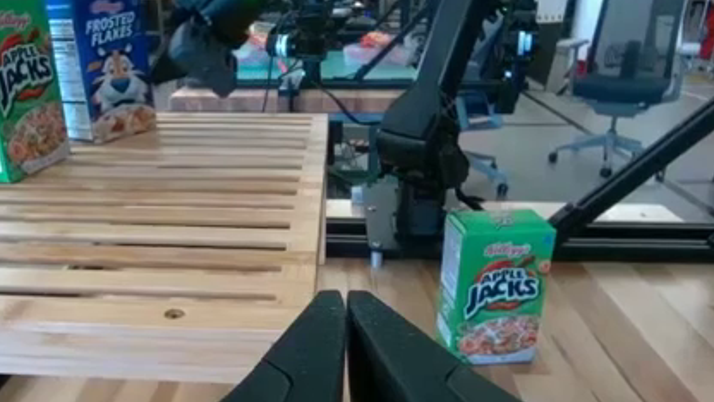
the spot at pixel [639, 48] camera depth: 144.0 inches
the spot at pixel [278, 213] range from camera: 12.8 inches
distance camera to the spot at pixel [242, 304]: 9.2 inches
the spot at pixel [373, 91] ↔ the spot at pixel [278, 213] distance: 56.0 inches
